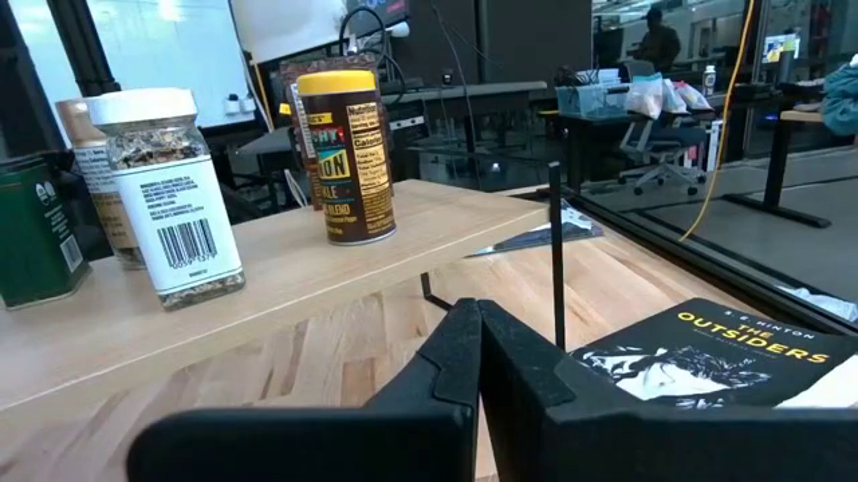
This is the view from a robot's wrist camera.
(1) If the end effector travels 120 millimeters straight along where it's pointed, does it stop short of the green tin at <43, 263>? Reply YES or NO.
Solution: YES.
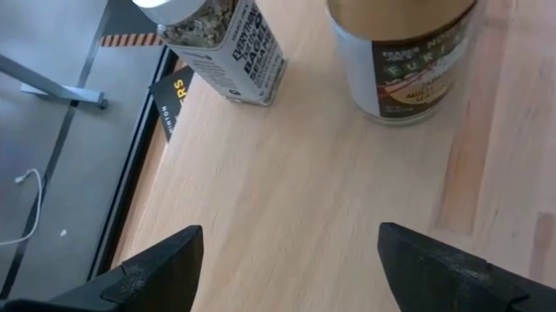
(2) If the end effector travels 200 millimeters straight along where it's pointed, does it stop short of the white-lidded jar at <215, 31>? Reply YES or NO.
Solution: NO.
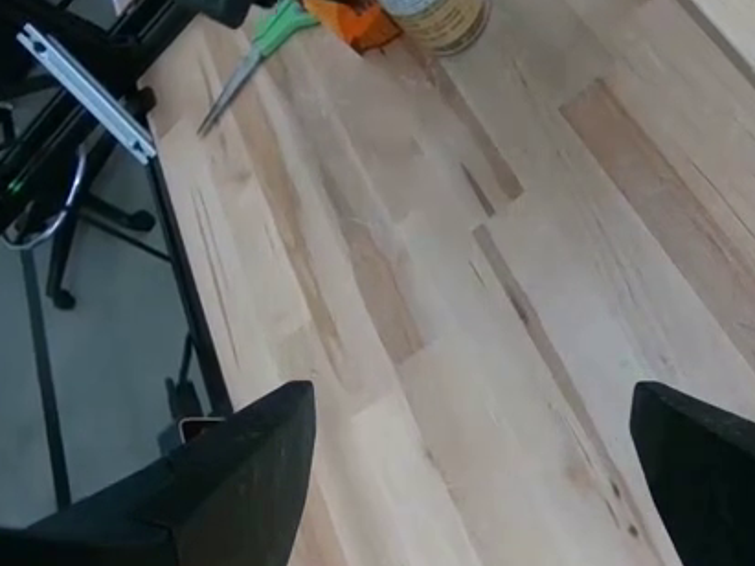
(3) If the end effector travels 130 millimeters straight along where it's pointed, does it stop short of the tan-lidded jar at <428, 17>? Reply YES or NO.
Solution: YES.
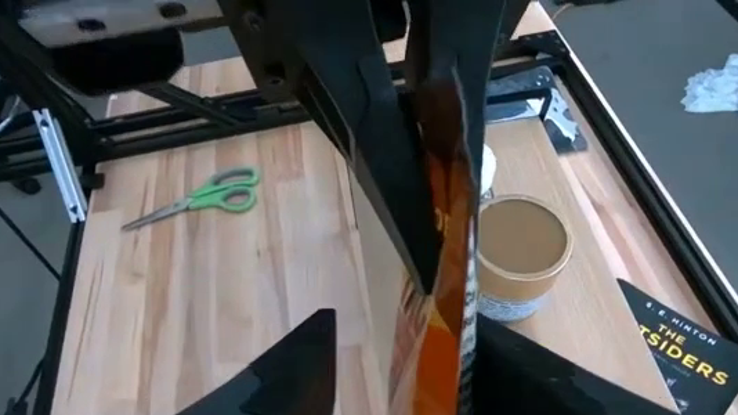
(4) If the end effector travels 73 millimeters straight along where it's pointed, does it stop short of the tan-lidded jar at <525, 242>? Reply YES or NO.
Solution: YES.
